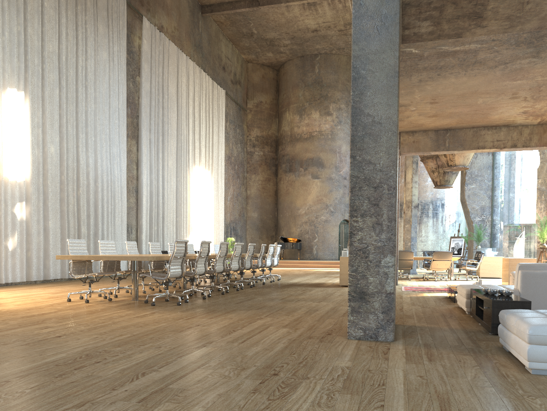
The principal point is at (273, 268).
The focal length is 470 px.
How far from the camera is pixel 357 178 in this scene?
4534 mm

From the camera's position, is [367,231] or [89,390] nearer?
[89,390]

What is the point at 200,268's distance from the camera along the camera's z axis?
27.4 feet

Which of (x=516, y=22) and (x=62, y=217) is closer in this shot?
(x=516, y=22)

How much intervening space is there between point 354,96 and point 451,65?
13.1ft

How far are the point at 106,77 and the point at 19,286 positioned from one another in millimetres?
6875

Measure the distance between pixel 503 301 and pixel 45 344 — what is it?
4.48 meters

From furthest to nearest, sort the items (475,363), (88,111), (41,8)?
(88,111) > (41,8) > (475,363)

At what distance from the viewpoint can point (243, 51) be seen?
25304 mm

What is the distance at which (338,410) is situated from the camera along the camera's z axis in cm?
255

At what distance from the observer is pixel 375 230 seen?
4506 millimetres

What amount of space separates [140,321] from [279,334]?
182 centimetres

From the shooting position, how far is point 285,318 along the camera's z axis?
602cm

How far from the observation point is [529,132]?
434 inches

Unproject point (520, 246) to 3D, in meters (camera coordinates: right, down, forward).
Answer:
(14.89, -1.33, 28.36)

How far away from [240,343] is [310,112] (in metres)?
23.5

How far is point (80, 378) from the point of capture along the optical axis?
123 inches

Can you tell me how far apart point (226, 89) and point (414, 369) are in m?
22.8

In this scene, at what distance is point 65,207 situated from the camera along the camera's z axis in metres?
12.2

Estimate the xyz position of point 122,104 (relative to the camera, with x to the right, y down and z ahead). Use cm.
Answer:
(-472, -513, 1463)

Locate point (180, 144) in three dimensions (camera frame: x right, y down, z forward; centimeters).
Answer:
(-365, -492, 1851)

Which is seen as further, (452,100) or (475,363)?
(452,100)

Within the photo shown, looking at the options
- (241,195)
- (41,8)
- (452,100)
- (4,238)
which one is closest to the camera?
(452,100)
